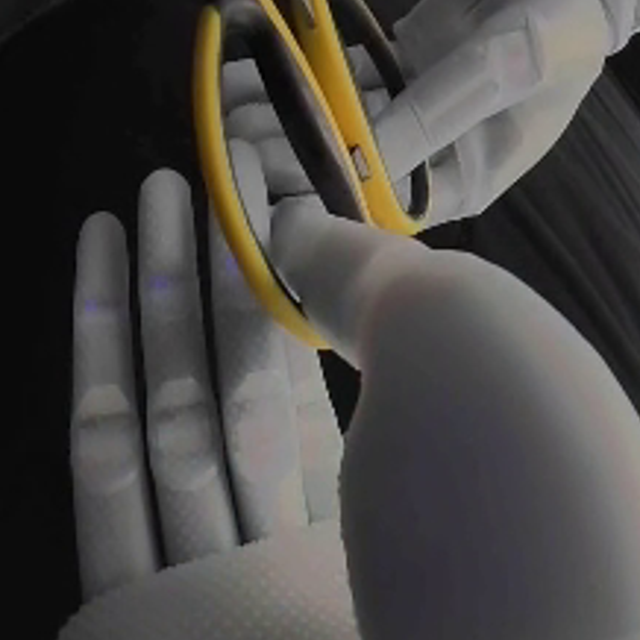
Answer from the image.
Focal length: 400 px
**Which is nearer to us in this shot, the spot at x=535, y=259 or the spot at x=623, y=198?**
the spot at x=535, y=259

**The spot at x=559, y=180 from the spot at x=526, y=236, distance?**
31.0 cm

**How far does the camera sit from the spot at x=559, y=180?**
94.1 cm

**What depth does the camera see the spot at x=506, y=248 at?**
73.6 cm

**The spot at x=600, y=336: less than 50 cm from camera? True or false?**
false

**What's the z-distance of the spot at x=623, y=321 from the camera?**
88.4 cm

